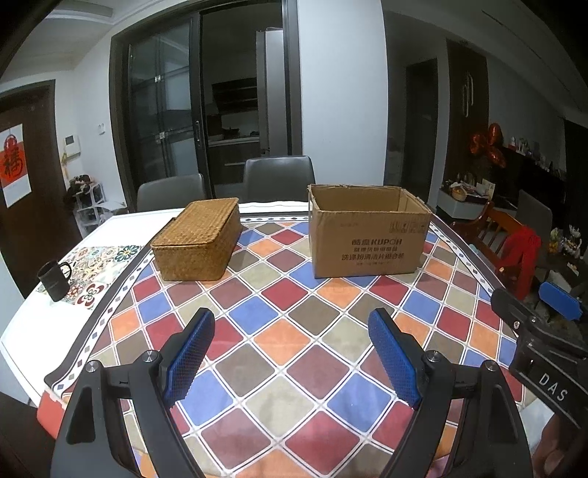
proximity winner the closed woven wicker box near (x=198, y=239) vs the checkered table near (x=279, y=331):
the checkered table
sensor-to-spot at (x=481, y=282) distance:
40.2 cm
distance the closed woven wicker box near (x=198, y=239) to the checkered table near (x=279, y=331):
23.8 cm
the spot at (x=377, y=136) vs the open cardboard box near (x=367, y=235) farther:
the spot at (x=377, y=136)
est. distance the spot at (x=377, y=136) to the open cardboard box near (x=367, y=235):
129.3 cm
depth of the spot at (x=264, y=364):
29.8 cm
